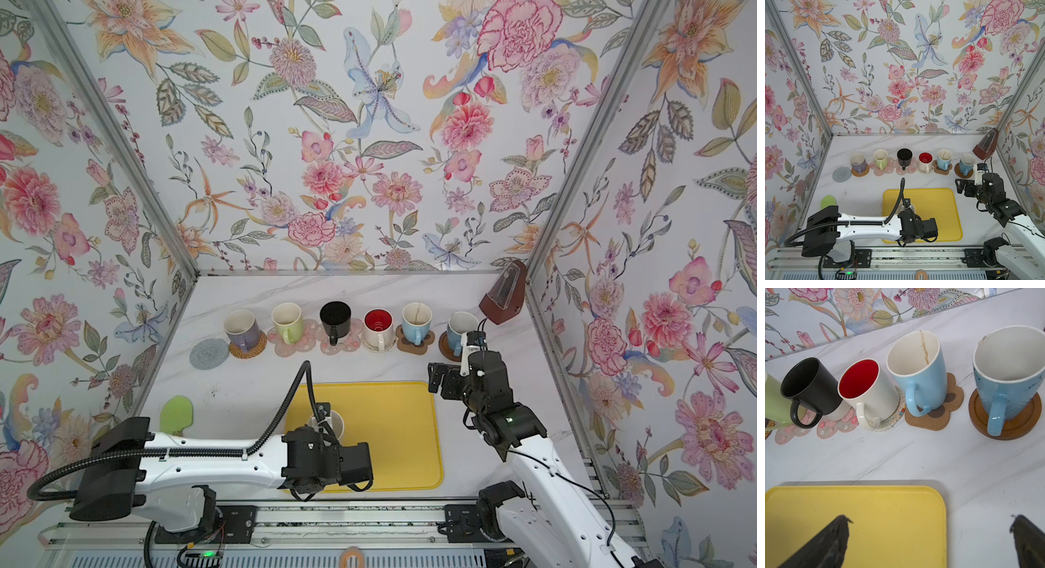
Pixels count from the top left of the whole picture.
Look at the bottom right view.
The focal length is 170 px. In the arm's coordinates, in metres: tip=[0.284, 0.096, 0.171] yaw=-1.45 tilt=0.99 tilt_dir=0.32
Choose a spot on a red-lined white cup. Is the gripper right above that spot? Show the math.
Red-lined white cup: pixel (874, 394)
Where the gripper would land: (960, 525)
Gap right in the picture ≈ -0.115 m
Gap up in the picture ≈ 0.180 m
Picture right, in the arm's axes = (cos(yaw), sin(yaw)) = (cos(-1.45), sin(-1.45)) = (0.121, -0.993)
Picture up, in the arm's axes = (-sin(yaw), cos(yaw)) = (0.993, 0.121)
Move = gap right × picture right + gap up × picture up = -0.115 × (0.121, -0.993) + 0.180 × (0.993, 0.121) = (0.165, 0.136) m
Goal = tip + move = (0.284, 0.096) + (0.165, 0.136) = (0.449, 0.232) m
Distance to move = √(0.165² + 0.136²) = 0.214 m
Lined up (within 0.02 m)? 0.214 ≥ 0.02, so no
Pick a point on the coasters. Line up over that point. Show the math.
Coasters: pixel (1019, 425)
Where the gripper would land: (960, 525)
Gap right in the picture ≈ 0.102 m
Gap up in the picture ≈ 0.124 m
Picture right, in the arm's axes = (cos(yaw), sin(yaw)) = (cos(-1.45), sin(-1.45)) = (0.121, -0.993)
Picture up, in the arm's axes = (-sin(yaw), cos(yaw)) = (0.993, 0.121)
Move = gap right × picture right + gap up × picture up = 0.102 × (0.121, -0.993) + 0.124 × (0.993, 0.121) = (0.135, -0.086) m
Goal = tip + move = (0.284, 0.096) + (0.135, -0.086) = (0.419, 0.010) m
Distance to move = √(0.135² + (-0.086)²) = 0.160 m
Lined up before the move (within 0.02 m)? 0.160 ≥ 0.02, so no
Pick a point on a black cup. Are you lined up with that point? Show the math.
Black cup: pixel (812, 386)
Where the gripper would land: (960, 525)
Gap right in the picture ≈ -0.230 m
Gap up in the picture ≈ 0.205 m
Picture right, in the arm's axes = (cos(yaw), sin(yaw)) = (cos(-1.45), sin(-1.45)) = (0.121, -0.993)
Picture up, in the arm's axes = (-sin(yaw), cos(yaw)) = (0.993, 0.121)
Move = gap right × picture right + gap up × picture up = -0.230 × (0.121, -0.993) + 0.205 × (0.993, 0.121) = (0.176, 0.253) m
Goal = tip + move = (0.284, 0.096) + (0.176, 0.253) = (0.460, 0.349) m
Distance to move = √(0.176² + 0.253²) = 0.308 m
Lined up (within 0.02 m)? 0.308 ≥ 0.02, so no
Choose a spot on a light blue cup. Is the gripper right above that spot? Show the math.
Light blue cup: pixel (1011, 391)
Where the gripper would land: (960, 525)
Gap right in the picture ≈ 0.079 m
Gap up in the picture ≈ 0.118 m
Picture right, in the arm's axes = (cos(yaw), sin(yaw)) = (cos(-1.45), sin(-1.45)) = (0.121, -0.993)
Picture up, in the arm's axes = (-sin(yaw), cos(yaw)) = (0.993, 0.121)
Move = gap right × picture right + gap up × picture up = 0.079 × (0.121, -0.993) + 0.118 × (0.993, 0.121) = (0.127, -0.064) m
Goal = tip + move = (0.284, 0.096) + (0.127, -0.064) = (0.411, 0.032) m
Distance to move = √(0.127² + (-0.064)²) = 0.142 m
Lined up (within 0.02 m)? 0.142 ≥ 0.02, so no
